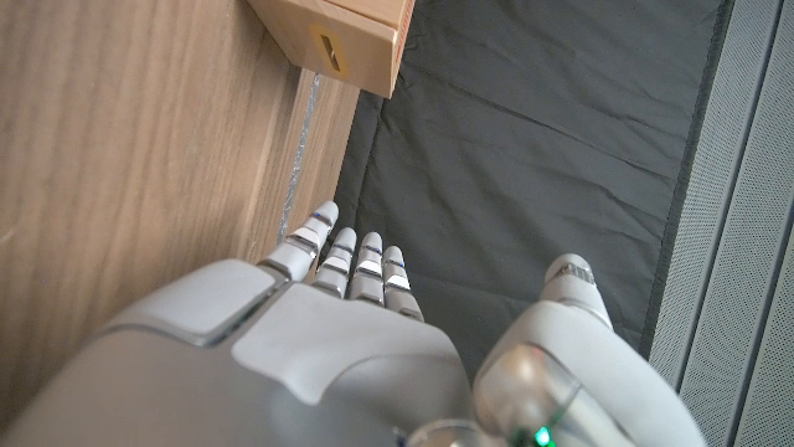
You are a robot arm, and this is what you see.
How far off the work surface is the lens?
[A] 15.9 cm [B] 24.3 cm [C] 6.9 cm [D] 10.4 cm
[D]
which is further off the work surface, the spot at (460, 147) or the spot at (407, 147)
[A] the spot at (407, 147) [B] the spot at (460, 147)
[B]
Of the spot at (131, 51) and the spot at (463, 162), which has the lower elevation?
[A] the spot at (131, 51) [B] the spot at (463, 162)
[A]
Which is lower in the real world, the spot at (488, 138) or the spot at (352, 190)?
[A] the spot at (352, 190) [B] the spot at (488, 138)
[A]
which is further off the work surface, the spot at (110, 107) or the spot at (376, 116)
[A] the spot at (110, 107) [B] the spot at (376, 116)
[B]
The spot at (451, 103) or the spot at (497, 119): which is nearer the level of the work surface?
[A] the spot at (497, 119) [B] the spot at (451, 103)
[B]
